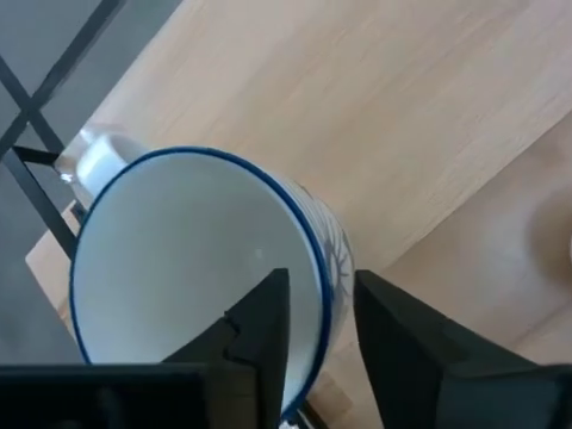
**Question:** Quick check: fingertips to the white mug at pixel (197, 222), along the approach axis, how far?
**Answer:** Around 0.8 inches forward.

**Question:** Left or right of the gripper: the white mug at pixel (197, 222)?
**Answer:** Confirmed: left.

